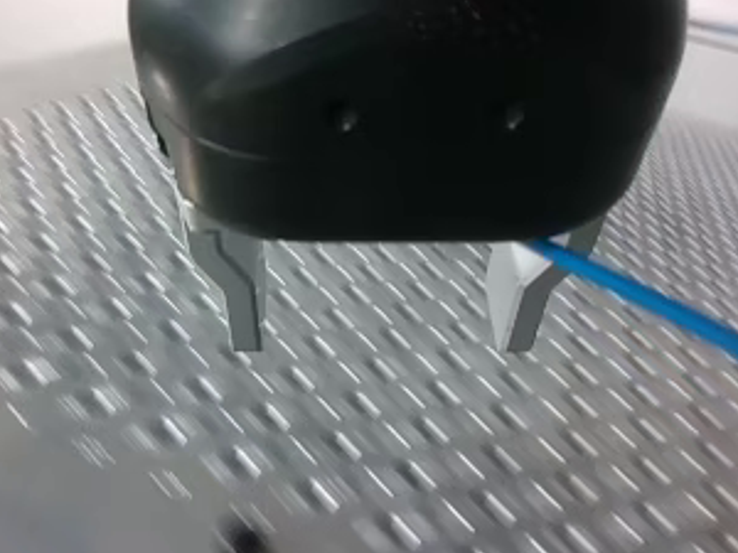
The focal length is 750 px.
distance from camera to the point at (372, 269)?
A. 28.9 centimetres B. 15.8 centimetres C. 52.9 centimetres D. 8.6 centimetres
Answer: A
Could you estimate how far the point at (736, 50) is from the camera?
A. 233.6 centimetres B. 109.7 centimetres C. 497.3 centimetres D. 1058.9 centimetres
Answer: B
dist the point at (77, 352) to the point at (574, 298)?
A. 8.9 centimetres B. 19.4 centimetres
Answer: B
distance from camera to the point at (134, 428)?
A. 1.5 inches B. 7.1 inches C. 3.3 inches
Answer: B
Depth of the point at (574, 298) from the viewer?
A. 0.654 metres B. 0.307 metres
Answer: B
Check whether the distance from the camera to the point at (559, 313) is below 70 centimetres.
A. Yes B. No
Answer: A
